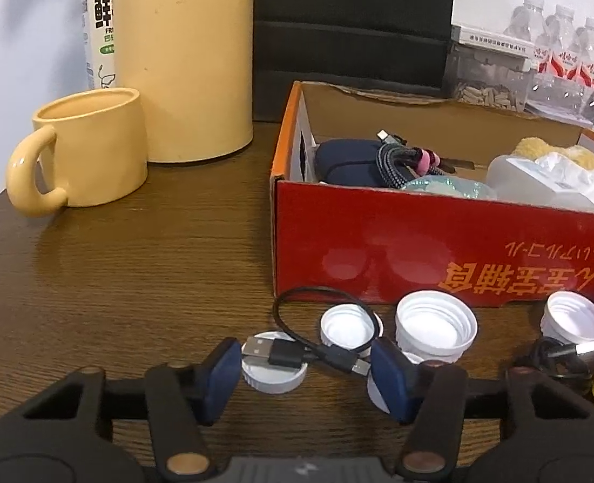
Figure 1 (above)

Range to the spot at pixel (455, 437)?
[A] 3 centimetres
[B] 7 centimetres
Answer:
B
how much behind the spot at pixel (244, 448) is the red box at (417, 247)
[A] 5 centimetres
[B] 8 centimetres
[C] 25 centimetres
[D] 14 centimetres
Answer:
A
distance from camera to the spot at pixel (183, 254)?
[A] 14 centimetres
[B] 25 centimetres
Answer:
B
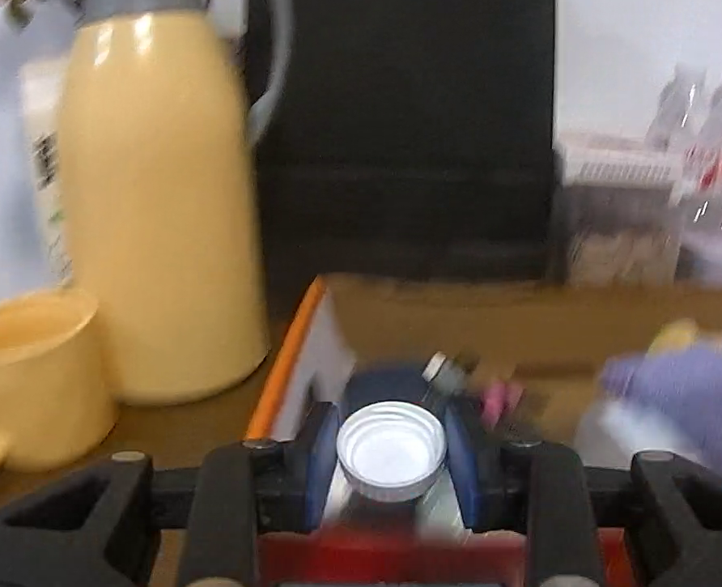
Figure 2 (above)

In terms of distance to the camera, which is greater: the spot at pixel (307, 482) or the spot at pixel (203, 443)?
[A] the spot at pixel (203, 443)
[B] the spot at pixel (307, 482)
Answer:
A
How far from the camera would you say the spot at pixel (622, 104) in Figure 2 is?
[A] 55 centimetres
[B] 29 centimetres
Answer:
A
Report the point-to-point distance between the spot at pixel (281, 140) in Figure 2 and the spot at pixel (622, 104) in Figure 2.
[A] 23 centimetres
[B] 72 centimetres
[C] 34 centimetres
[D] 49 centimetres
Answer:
C
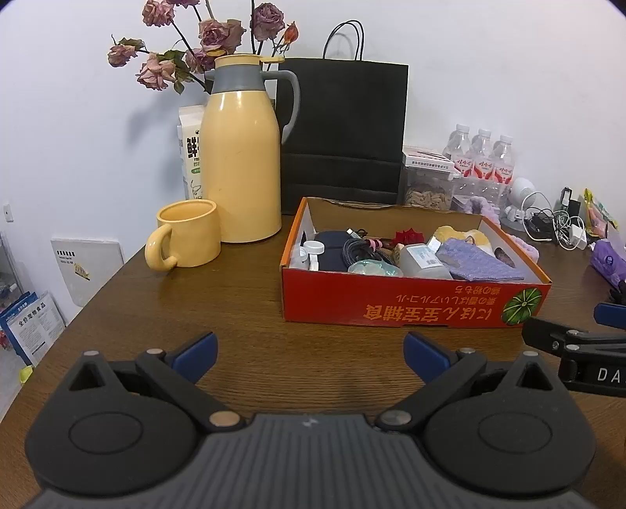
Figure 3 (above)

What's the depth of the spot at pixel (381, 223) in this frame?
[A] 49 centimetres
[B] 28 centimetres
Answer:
A
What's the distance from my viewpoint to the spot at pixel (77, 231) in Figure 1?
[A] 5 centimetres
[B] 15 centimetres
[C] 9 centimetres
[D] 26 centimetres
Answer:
D
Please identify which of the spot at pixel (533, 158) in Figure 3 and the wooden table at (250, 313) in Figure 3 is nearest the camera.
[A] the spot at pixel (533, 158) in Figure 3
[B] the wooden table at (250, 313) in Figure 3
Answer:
B
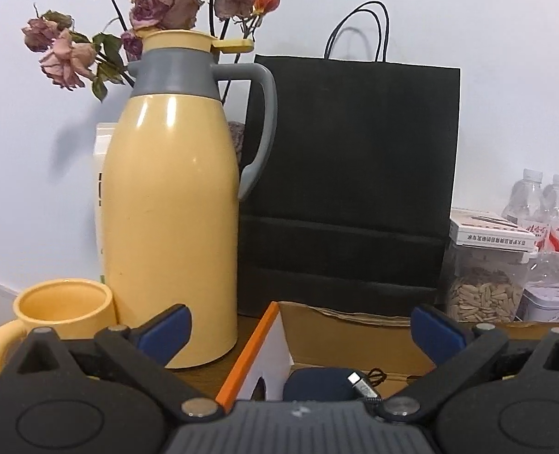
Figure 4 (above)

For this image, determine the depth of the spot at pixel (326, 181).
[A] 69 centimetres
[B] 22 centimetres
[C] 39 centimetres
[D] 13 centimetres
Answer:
C
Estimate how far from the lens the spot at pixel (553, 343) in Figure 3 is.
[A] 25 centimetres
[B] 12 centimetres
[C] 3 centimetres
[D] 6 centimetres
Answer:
B
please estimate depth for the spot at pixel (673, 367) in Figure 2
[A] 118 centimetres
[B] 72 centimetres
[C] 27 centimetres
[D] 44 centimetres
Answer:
C
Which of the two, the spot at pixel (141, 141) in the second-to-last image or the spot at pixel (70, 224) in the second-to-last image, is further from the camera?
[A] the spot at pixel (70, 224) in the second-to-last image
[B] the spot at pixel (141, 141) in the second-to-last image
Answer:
A
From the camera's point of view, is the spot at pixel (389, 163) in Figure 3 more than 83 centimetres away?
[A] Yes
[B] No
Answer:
B
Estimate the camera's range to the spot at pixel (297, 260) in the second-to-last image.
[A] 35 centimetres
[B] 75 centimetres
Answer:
A
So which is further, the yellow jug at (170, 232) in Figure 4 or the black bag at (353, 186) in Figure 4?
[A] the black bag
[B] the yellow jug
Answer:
A
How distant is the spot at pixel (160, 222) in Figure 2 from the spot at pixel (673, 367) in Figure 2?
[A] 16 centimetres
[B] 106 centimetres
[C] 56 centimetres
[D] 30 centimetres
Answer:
D
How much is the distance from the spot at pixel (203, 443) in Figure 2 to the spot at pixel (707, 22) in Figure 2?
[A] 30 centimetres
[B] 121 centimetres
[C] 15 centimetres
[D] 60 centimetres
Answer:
D
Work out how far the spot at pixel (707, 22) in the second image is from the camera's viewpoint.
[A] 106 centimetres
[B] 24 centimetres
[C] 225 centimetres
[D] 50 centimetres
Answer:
D
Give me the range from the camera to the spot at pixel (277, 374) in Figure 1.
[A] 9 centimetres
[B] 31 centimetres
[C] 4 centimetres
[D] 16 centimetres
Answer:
D
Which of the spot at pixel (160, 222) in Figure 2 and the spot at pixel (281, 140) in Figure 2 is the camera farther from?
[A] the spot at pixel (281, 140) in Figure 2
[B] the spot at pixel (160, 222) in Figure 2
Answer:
A
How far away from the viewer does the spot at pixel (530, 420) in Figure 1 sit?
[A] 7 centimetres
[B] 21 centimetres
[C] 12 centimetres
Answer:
A
